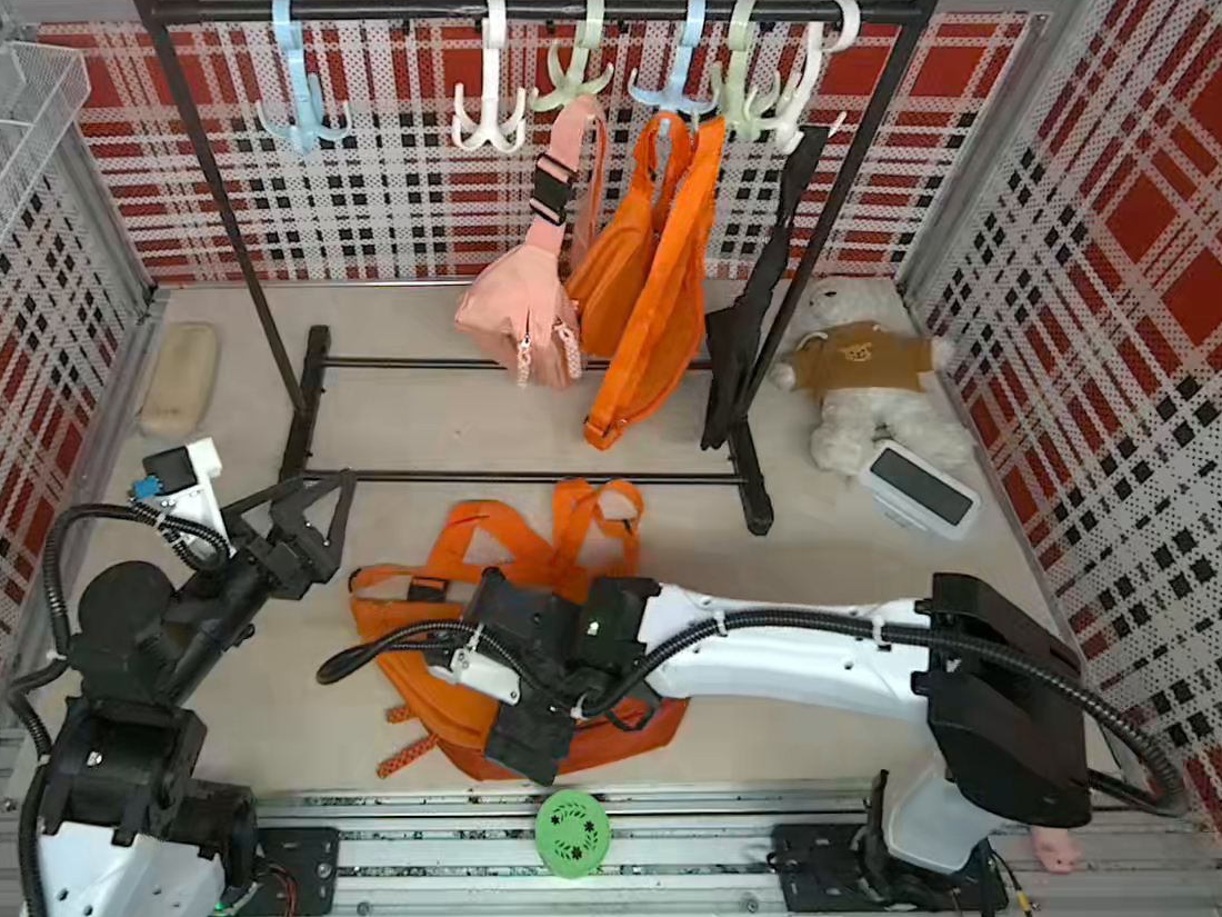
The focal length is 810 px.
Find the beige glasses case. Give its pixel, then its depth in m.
(183, 372), 1.089 m
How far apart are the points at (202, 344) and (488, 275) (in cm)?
47.6
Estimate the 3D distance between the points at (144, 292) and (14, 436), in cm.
35.2
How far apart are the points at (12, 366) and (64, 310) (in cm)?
13.9
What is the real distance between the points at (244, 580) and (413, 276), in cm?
74.6
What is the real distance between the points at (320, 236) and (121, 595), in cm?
78.5
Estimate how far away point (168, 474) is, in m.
0.604
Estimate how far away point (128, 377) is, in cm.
116.9
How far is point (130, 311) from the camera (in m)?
1.264
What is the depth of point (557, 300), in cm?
85.6
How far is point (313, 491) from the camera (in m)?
0.628
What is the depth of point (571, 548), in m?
0.961
